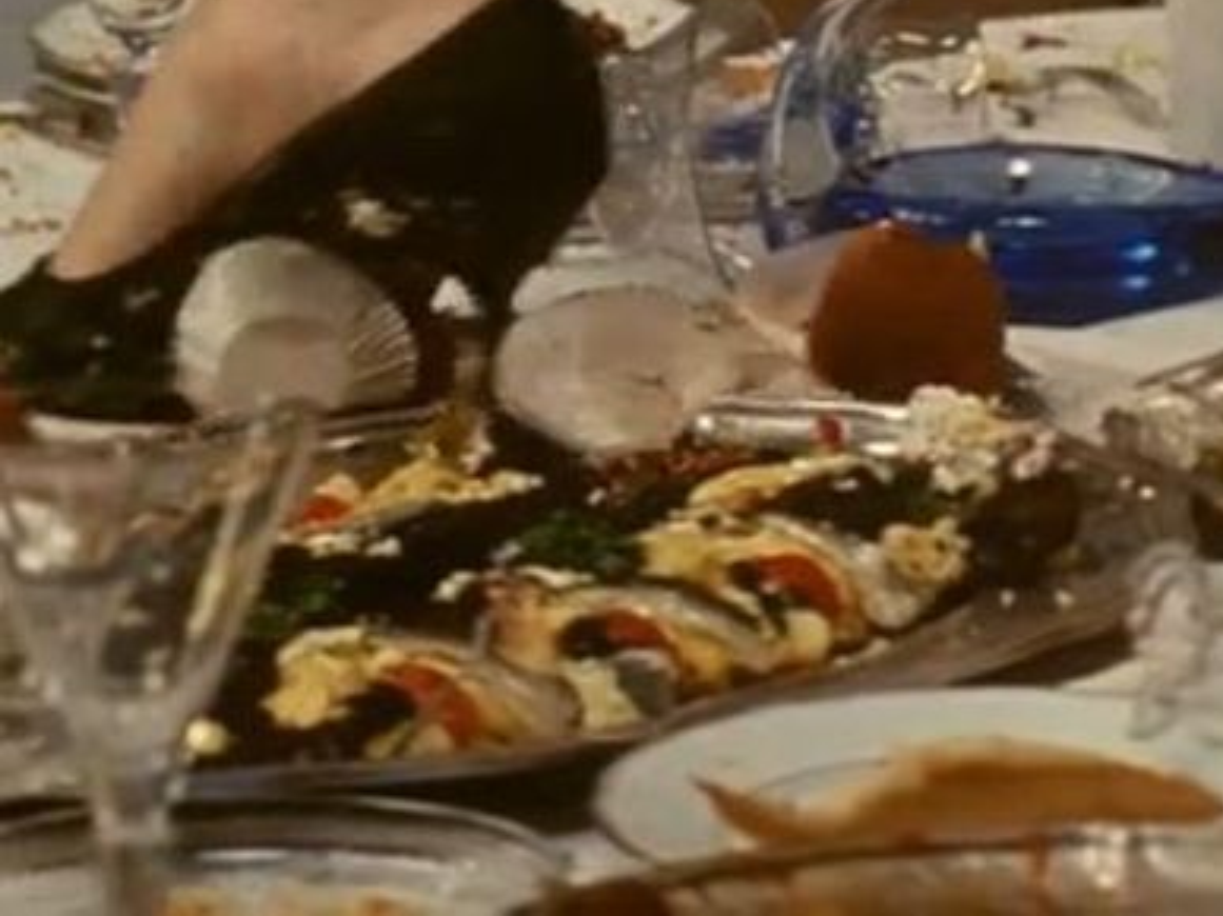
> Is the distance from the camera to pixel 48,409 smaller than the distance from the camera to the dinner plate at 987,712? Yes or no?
No.
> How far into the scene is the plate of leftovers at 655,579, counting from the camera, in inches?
79.6 in.
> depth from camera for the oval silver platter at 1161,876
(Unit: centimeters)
171.4 cm.
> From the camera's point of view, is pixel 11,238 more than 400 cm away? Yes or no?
No.
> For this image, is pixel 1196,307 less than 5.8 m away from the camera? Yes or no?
Yes.
